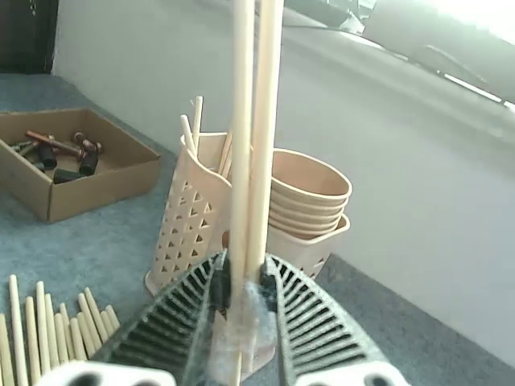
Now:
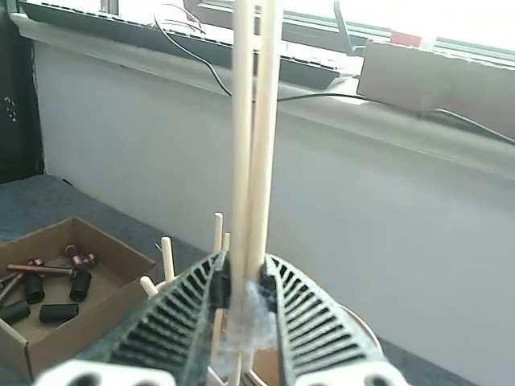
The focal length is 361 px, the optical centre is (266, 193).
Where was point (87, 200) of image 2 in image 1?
[91, 104]
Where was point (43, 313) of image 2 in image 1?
[56, 175]
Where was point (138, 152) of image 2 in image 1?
[151, 65]
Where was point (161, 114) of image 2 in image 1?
[181, 31]
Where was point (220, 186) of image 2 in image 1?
[224, 108]
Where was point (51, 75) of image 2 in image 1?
out of view
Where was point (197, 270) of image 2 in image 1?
on the gripper
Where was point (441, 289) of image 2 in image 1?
[396, 218]
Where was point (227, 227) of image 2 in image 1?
[223, 147]
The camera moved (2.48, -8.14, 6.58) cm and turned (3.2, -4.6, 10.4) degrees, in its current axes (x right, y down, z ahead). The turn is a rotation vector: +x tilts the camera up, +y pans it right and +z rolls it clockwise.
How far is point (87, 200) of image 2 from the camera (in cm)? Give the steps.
Same point in image 1: (91, 104)
Lens distortion: small
Corrected for the turn = (91, 104) rotated by (-3.2, 4.6, -10.4) degrees = (116, 157)
Disparity in y = 157 − 200 = -43 px
Pixels from centre = 157 − 193 = -36 px
Depth = (focal length × move down − pixels from centre × move ahead) ÷ disparity = (361 × (-8.14) − (-36) × 6.58) ÷ (-43) = (-2938.54 − (-236.88)) ÷ (-43) = -2701.66 ÷ (-43) = 62.8 cm
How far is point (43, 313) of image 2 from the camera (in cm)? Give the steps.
Same point in image 1: (56, 175)
Lens distortion: small
Corrected for the turn = (56, 175) rotated by (-3.2, 4.6, -10.4) degrees = (95, 230)
Disparity in y = 230 − 313 = -83 px
Pixels from centre = 230 − 193 = 37 px
Depth = (focal length × move down − pixels from centre × move ahead) ÷ disparity = (361 × (-8.14) − 37 × 6.58) ÷ (-83) = (-2938.54 − 243.46) ÷ (-83) = -3182 ÷ (-83) = 38.3 cm
